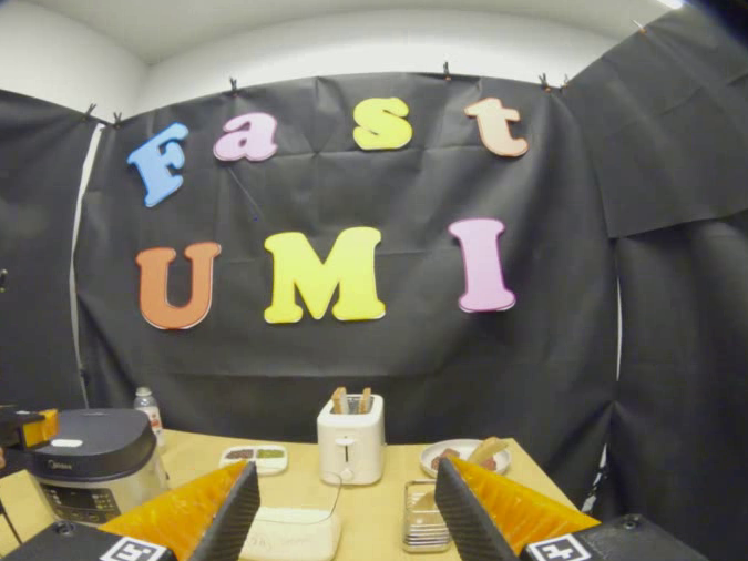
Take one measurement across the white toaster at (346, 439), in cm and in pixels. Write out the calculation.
Real size ≈ 13.0 cm
Opposite edges: (318, 439), (385, 439)
Size in pixels = 385 - 318 = 67 px
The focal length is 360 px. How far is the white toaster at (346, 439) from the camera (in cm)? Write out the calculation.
Distance = focal length · real size / size in pixels = 360 · 13.0 / 67 = 69.9 cm
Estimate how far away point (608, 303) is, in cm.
88.7
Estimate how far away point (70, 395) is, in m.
1.07
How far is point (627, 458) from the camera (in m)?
0.75
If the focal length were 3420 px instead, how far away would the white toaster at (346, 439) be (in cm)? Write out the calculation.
Distance = focal length · real size / size in pixels = 3420 · 13.0 / 67 = 663.6 cm
